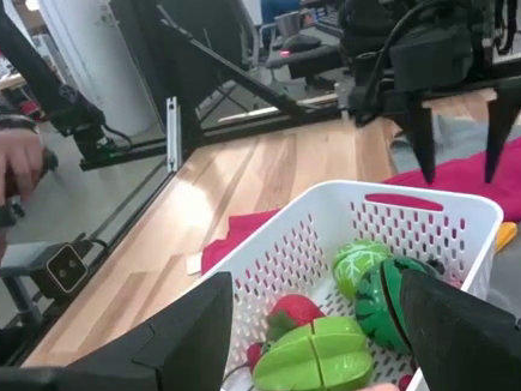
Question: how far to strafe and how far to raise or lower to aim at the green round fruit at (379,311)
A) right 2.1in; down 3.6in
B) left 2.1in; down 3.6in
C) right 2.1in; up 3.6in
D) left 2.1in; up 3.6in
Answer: A)

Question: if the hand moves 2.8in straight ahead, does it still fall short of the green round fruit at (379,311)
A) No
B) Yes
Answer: B)

